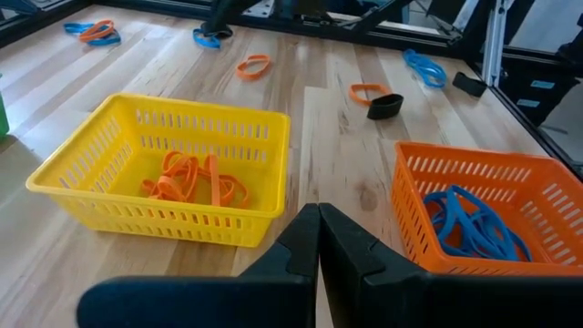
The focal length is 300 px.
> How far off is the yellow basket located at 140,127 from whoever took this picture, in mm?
261
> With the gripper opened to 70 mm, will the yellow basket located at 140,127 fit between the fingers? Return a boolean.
False
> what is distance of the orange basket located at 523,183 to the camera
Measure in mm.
270
